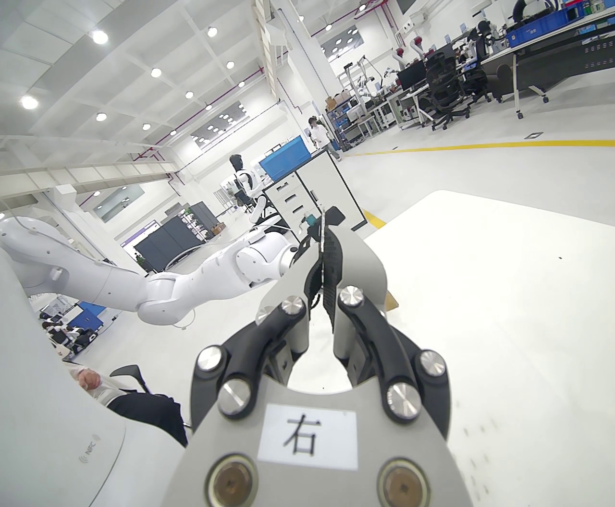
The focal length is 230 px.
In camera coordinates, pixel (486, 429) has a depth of 9 inches.
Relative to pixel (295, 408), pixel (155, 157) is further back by 262 inches.
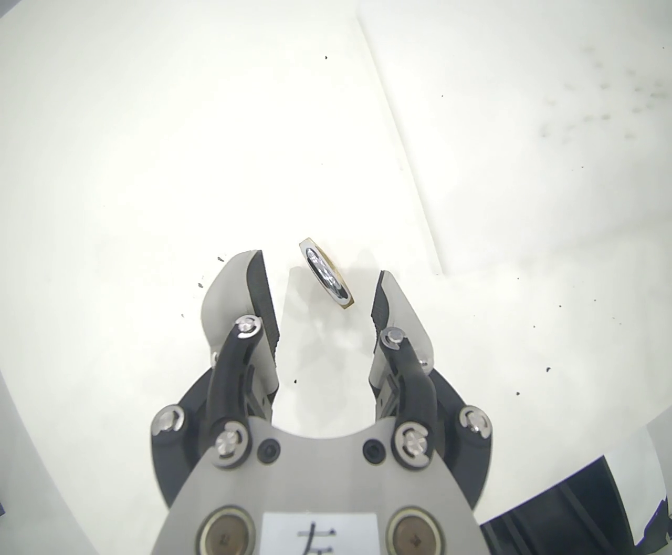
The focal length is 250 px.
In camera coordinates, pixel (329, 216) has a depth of 7 inches.
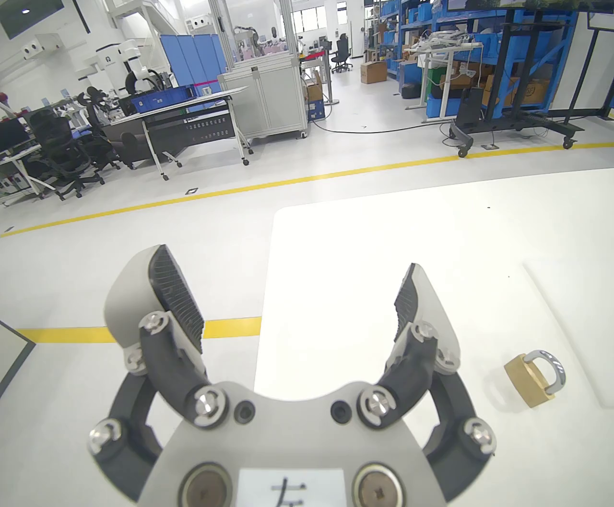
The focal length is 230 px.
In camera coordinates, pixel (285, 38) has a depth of 97 inches.
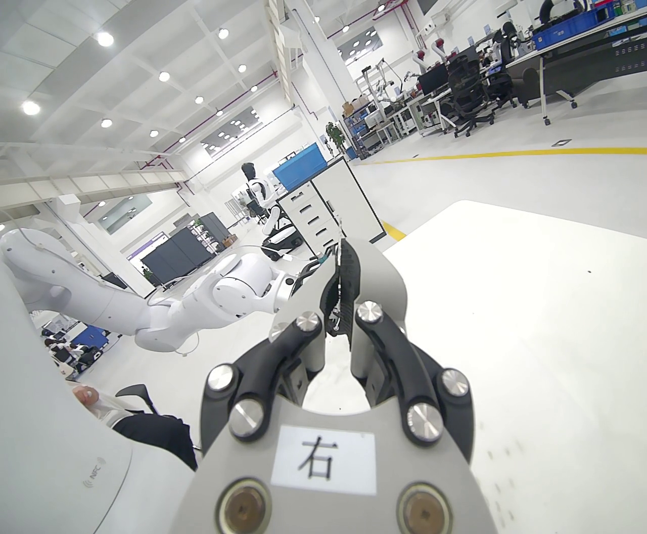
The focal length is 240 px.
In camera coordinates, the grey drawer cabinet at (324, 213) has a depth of 95 inches.
